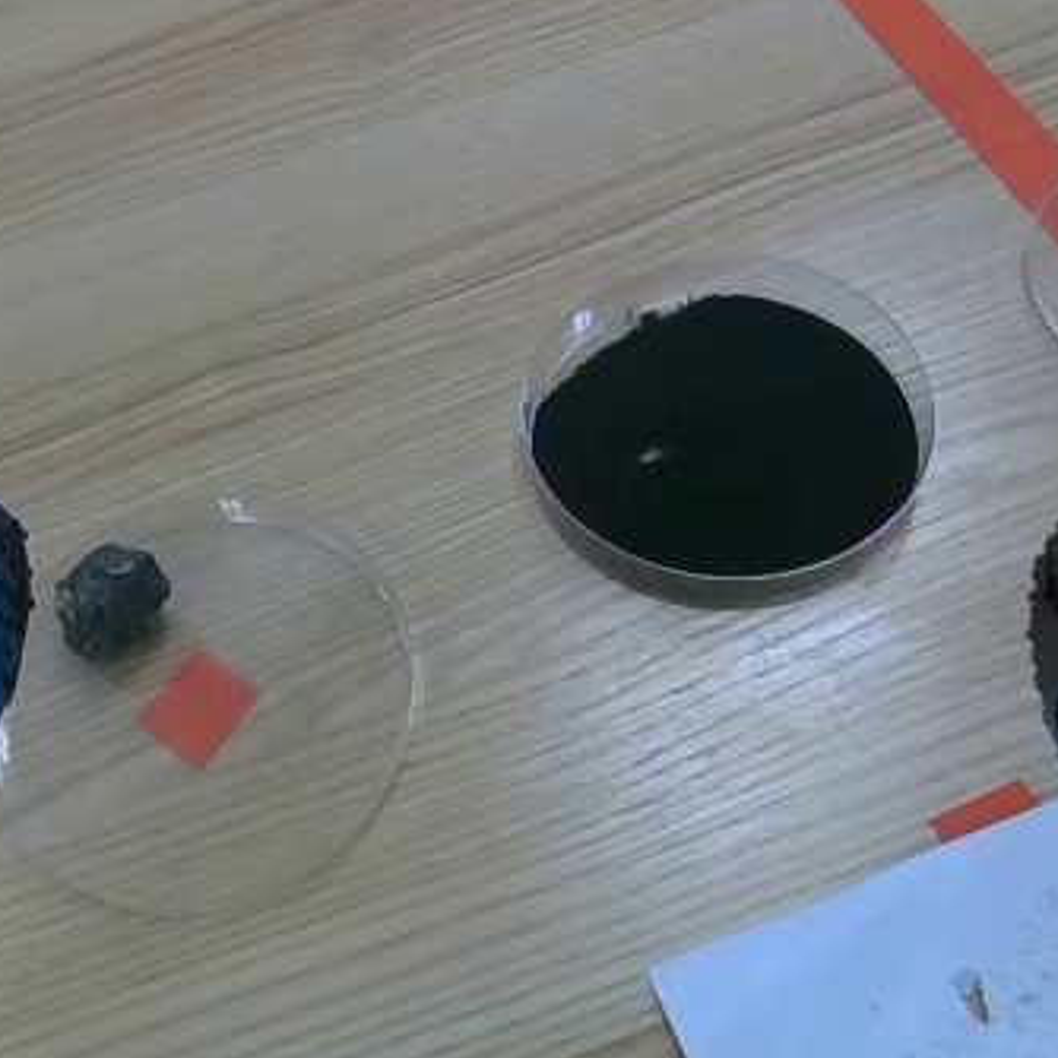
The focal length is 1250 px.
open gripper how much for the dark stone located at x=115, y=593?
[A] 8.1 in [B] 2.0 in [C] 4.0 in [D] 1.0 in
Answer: D
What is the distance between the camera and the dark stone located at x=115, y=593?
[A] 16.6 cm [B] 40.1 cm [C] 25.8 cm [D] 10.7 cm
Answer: C
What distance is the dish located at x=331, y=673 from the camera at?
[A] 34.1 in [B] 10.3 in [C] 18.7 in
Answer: B
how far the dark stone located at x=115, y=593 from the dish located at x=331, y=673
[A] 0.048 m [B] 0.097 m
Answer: A
